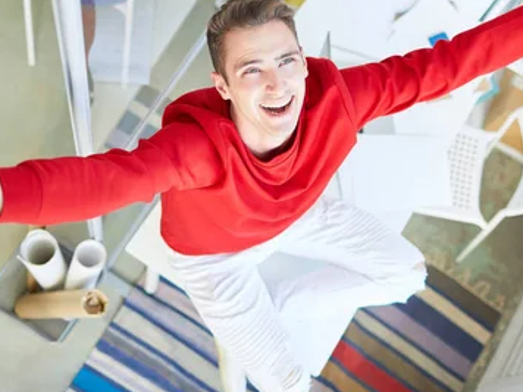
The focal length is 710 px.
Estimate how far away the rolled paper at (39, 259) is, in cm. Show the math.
Opposite edges: (26, 234), (63, 284)
Real size ≈ 18.4 cm
Size in pixels = √((63 - 26)² + (284 - 234)²) = 62 px
Depth = focal length · real size / size in pixels = 710 · 18.4 / 62 = 210.7 cm
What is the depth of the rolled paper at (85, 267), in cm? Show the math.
Opposite edges: (94, 239), (78, 289)
Real size ≈ 15.6 cm
Size in pixels = √((94 - 78)² + (289 - 239)²) = 52 px
Depth = focal length · real size / size in pixels = 710 · 15.6 / 52 = 213.0 cm
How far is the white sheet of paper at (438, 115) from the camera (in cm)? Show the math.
Opposite edges: (392, 128), (475, 100)
Real size ≈ 26.9 cm
Size in pixels = √((475 - 392)² + (128 - 100)²) = 88 px
Depth = focal length · real size / size in pixels = 710 · 26.9 / 88 = 217.0 cm
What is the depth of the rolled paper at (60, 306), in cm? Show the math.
Opposite edges: (13, 306), (107, 303)
Real size ≈ 27.8 cm
Size in pixels = √((107 - 13)² + (306 - 303)²) = 94 px
Depth = focal length · real size / size in pixels = 710 · 27.8 / 94 = 210.0 cm
